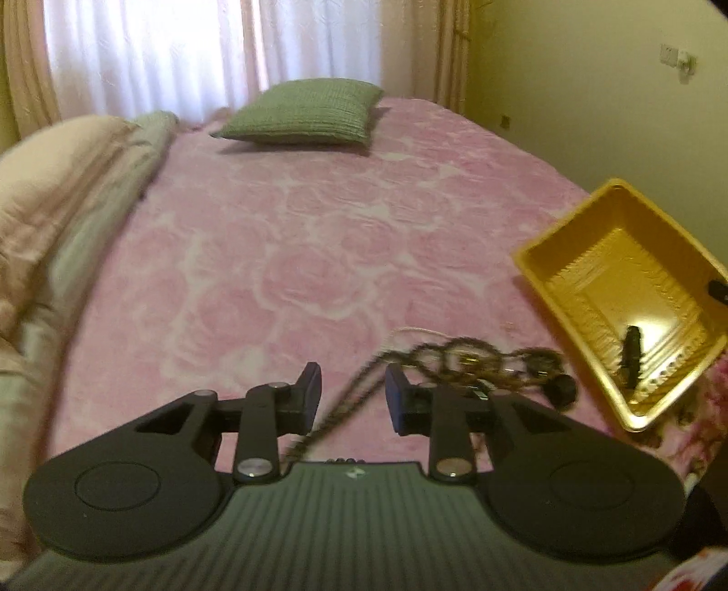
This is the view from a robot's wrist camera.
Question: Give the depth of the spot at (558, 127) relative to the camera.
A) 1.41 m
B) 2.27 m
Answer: A

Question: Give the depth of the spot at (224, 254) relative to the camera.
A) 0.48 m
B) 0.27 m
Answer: A

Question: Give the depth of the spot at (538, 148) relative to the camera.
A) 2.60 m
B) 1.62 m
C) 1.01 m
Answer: B

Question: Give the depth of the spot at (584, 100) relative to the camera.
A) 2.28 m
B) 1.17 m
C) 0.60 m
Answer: B

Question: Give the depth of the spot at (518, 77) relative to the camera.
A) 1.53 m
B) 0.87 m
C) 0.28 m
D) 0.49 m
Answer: A

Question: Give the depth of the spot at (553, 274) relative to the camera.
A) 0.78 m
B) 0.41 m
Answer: B

